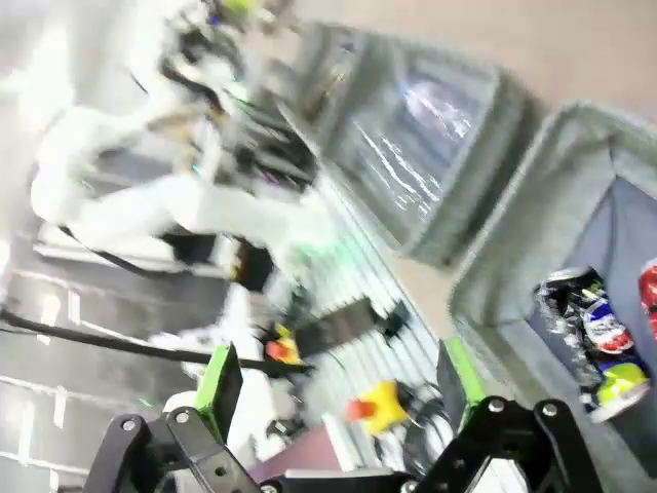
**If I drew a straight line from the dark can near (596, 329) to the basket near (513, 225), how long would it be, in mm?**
117 mm

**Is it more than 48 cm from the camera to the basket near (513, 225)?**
no

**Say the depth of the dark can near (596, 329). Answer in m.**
0.230 m

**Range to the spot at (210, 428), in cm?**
10.3 cm

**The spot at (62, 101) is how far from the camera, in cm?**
286.5 cm

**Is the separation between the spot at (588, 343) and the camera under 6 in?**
no

